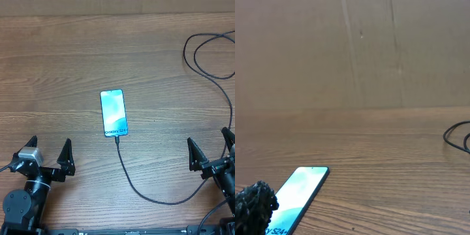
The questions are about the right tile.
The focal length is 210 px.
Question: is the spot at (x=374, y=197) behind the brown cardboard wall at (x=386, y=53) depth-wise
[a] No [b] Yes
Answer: [a]

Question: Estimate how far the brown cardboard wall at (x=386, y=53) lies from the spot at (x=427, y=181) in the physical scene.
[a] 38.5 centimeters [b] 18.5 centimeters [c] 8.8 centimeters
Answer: [a]

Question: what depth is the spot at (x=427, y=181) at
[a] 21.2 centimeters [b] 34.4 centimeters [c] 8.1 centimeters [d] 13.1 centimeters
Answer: [b]

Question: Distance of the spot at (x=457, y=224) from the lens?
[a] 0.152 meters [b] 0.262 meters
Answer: [b]

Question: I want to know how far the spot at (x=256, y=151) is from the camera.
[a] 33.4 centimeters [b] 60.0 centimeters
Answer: [b]

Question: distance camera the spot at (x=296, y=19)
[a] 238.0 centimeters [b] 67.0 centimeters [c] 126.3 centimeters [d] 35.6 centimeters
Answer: [b]

